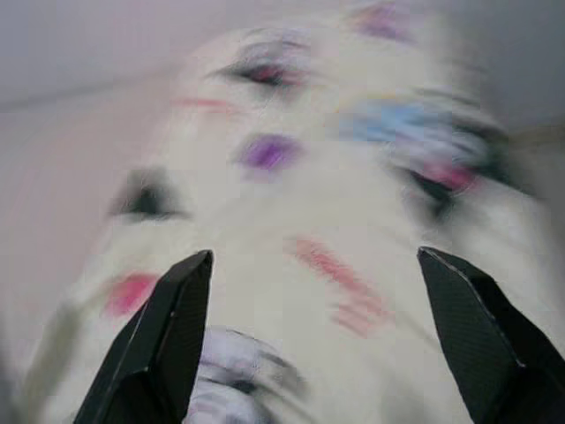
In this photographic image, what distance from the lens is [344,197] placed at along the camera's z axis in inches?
15.30

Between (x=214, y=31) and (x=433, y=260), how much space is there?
0.853 meters

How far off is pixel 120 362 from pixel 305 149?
0.402 metres

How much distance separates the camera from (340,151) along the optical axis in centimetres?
43.7

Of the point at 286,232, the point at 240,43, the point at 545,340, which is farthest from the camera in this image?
the point at 240,43

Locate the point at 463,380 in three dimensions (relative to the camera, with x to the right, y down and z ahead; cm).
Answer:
(4.4, 4.1, 8.7)

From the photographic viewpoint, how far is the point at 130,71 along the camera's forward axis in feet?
2.775

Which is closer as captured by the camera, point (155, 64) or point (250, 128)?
point (250, 128)

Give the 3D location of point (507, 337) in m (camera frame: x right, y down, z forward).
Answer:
(0.045, 0.026, 0.072)

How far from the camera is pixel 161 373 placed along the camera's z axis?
0.071 metres

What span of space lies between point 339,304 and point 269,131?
261mm

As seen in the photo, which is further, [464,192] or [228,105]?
[228,105]

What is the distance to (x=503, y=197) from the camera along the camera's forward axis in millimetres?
345

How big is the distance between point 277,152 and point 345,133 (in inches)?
3.49

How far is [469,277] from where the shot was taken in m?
0.088

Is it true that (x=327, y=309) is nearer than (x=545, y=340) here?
No

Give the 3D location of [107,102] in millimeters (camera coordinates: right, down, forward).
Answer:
(-389, -236, 809)

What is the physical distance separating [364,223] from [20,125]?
2.876ft

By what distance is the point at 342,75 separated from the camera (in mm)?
525

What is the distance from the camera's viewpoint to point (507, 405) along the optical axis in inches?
2.84

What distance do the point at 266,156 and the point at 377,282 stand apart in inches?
8.68

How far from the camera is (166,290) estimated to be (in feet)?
0.281

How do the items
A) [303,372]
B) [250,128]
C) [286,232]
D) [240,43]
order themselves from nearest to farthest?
[303,372]
[286,232]
[250,128]
[240,43]
